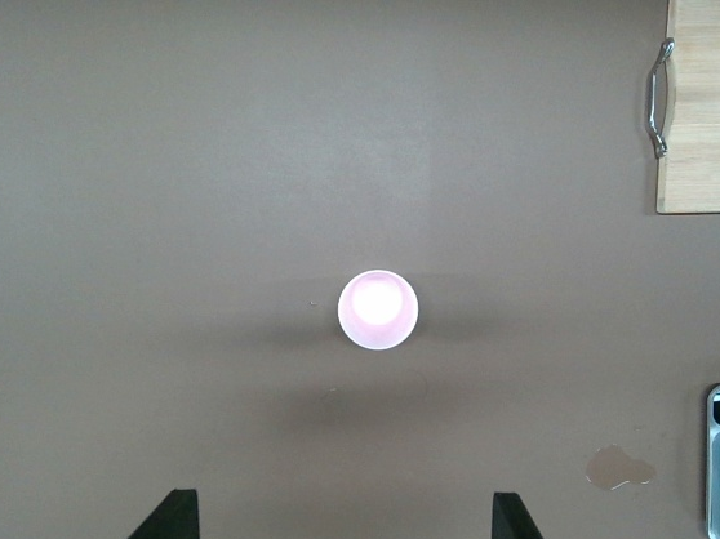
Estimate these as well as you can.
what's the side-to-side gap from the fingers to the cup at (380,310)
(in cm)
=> Right: 1.0 cm
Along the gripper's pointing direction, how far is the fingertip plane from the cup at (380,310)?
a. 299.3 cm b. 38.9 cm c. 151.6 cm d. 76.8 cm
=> b.
